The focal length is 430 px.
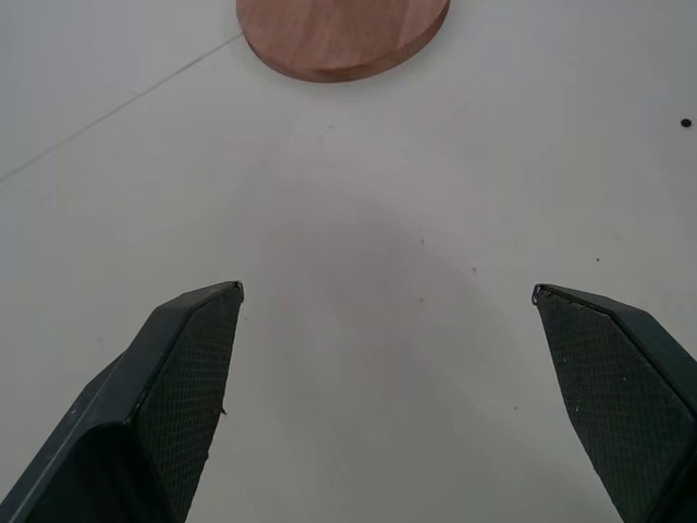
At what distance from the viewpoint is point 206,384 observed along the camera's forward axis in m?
0.079

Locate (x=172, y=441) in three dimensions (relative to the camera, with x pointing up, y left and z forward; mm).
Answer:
(-27, 26, 65)

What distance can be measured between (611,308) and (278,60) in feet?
0.754

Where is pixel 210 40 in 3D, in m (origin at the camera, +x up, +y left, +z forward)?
(0.143, 0.087, 0.274)

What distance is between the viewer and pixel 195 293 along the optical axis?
94 mm

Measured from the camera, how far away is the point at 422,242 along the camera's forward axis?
18.6 centimetres

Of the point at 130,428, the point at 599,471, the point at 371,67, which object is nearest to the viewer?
the point at 130,428

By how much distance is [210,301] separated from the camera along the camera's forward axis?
84 mm

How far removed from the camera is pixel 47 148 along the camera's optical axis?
10.31 inches

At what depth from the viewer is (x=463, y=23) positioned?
24.5 cm

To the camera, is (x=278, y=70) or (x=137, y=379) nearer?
(x=137, y=379)

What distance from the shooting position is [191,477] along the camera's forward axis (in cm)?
7.1

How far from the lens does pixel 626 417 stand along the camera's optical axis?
7.0cm

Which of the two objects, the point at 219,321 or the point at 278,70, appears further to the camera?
the point at 278,70

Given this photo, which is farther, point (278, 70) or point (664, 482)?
point (278, 70)

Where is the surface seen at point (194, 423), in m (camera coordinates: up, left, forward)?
(-0.027, 0.026, 0.073)

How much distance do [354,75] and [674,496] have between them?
231 millimetres

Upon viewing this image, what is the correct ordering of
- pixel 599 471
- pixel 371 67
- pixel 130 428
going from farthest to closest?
1. pixel 371 67
2. pixel 599 471
3. pixel 130 428

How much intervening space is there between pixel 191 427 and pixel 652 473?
7.2cm

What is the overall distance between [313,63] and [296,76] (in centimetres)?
1.2

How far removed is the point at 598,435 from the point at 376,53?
0.220 m

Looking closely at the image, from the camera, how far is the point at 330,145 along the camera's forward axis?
0.227 m
